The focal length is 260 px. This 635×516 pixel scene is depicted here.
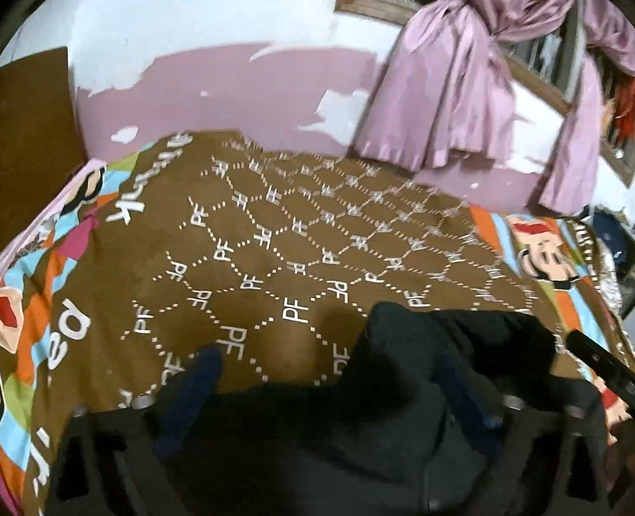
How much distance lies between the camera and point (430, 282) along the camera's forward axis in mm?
341

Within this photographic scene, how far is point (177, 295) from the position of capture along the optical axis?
9.91 inches

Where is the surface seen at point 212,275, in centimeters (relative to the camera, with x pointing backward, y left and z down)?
(-29.1, 12.4, 2.0)

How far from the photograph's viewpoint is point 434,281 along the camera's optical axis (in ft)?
1.118

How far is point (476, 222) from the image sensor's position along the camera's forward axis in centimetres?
54.7

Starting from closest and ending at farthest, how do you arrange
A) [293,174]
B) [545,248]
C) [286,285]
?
[286,285] < [293,174] < [545,248]

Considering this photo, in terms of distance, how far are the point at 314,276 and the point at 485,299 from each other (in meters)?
0.230

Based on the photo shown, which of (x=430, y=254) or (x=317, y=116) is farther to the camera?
(x=317, y=116)

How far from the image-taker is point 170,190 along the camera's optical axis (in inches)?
14.28

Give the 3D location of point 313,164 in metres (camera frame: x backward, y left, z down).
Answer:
(-0.571, 0.011, -0.213)

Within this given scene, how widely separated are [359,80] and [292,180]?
1.229 feet

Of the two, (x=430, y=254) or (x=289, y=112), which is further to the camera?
(x=289, y=112)

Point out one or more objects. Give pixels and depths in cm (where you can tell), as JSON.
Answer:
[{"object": "brown wooden panel", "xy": [25, 134]}, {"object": "bed", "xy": [282, 224], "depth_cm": 39.4}]

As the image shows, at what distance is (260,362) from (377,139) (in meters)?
0.630

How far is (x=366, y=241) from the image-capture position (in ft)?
1.375

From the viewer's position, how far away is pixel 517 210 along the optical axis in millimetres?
813

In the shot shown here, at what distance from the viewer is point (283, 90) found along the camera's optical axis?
594mm

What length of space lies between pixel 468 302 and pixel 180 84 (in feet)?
2.744
